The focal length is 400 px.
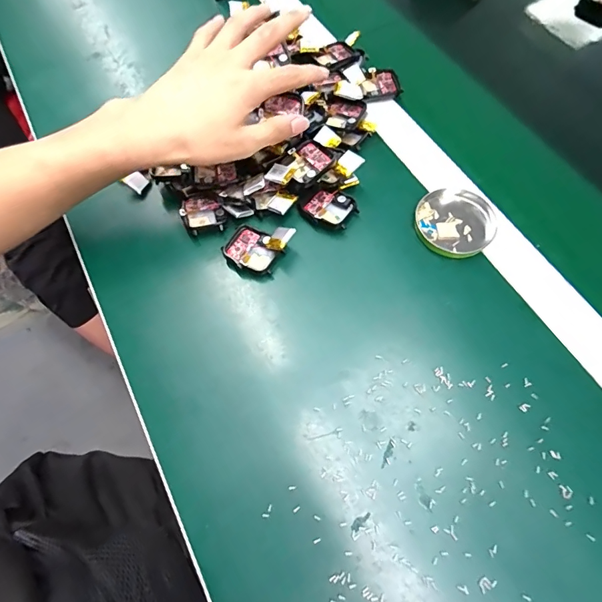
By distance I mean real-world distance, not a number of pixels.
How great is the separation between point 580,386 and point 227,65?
0.348m

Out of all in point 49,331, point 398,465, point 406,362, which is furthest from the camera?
point 49,331

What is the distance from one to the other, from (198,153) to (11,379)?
3.451ft

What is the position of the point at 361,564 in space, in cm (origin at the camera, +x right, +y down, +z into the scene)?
(3.7, 16.2, 24.7)

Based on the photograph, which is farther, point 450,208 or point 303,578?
point 450,208

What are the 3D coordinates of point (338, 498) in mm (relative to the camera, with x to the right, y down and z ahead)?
(25, 129, 263)

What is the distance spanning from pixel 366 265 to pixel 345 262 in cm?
1.8

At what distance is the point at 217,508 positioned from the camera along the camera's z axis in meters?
0.261

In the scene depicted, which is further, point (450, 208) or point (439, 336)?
point (450, 208)

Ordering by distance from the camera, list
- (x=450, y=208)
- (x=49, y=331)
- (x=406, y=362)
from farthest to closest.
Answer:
(x=49, y=331) → (x=450, y=208) → (x=406, y=362)

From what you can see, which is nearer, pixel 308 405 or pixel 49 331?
pixel 308 405

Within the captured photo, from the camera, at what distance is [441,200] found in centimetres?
35.7

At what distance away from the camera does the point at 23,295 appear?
1.121 m

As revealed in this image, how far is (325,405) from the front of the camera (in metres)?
0.288

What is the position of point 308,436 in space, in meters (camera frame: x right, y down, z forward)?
(0.005, 0.094, 0.279)

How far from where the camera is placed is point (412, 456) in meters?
0.271

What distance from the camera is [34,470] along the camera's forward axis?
1.363 ft

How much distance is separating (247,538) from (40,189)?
0.908 feet

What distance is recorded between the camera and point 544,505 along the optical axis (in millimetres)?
258

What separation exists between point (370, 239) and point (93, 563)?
1.072ft

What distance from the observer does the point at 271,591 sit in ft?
0.798

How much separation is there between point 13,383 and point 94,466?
0.821m

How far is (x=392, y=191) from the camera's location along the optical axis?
1.209 ft
